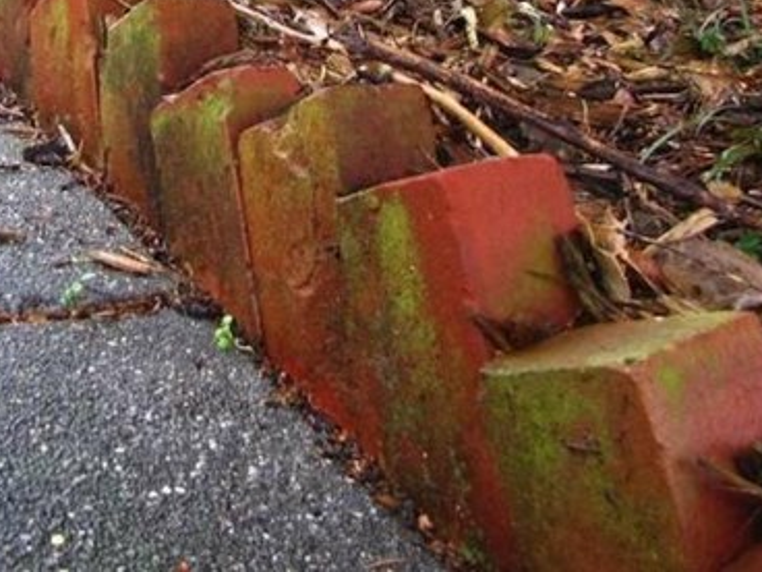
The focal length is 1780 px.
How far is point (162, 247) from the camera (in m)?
0.990
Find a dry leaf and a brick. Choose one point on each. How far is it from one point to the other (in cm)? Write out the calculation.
Dry leaf: at (715, 274), depth ~ 82.7 cm
Brick: at (446, 326), depth ~ 75.5 cm
Difference across the image ~ 13.2 cm
Depth difference = 82.7 - 75.5 = 7.2 cm
Straight-line distance = sqrt(difference across the image**2 + depth difference**2) = sqrt(13.2**2 + 7.2**2) = 15.0 cm
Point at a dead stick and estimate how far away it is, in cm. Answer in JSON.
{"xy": [462, 117], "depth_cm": 91.7}
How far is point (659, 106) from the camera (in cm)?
102.2
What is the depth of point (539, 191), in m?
0.778
